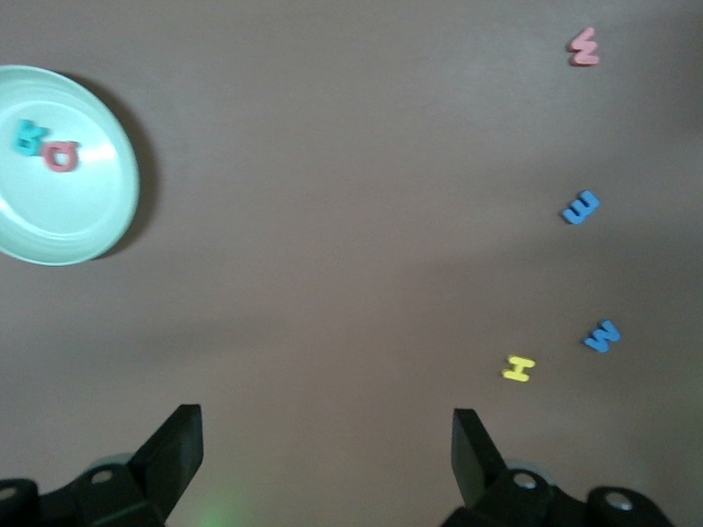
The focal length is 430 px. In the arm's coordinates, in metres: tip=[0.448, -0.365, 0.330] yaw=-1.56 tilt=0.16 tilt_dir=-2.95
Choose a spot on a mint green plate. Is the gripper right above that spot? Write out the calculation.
Mint green plate: at (62, 219)
Going straight down, the gripper lands at: (337, 251)
Gap right in the image: about -0.300 m
Gap up in the image: about 0.047 m
Image right, in the arm's axes = (cos(yaw), sin(yaw)) = (cos(-1.56), sin(-1.56)) = (0.011, -1.000)
Image up, in the arm's axes = (-sin(yaw), cos(yaw)) = (1.000, 0.011)
Move = gap right * image right + gap up * image up = -0.300 * (0.011, -1.000) + 0.047 * (1.000, 0.011) = (0.044, 0.301) m
Goal = tip + move = (0.448, -0.365) + (0.044, 0.301) = (0.492, -0.064) m
Distance to move = sqrt(0.044^2 + 0.301^2) = 0.304 m
Lined up (within 0.02 m)? 0.304 >= 0.02, so no
